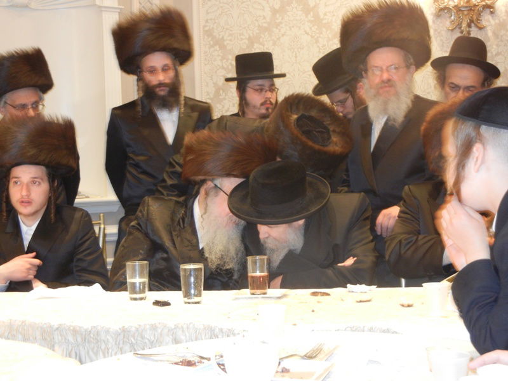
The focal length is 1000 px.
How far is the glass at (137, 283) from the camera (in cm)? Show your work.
Edge pixels: (137, 260), (137, 300)
Physical size: about 12.8 cm
Size in pixels = 300 - 260 = 40 px
Depth = focal length * physical size / size in pixels = 1000 * 12.8 / 40 = 320.0 cm
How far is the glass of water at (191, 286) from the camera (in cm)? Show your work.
Edge pixels: (191, 263), (191, 304)
Physical size: about 12.7 cm
Size in pixels = 304 - 263 = 41 px
Depth = focal length * physical size / size in pixels = 1000 * 12.7 / 41 = 309.8 cm
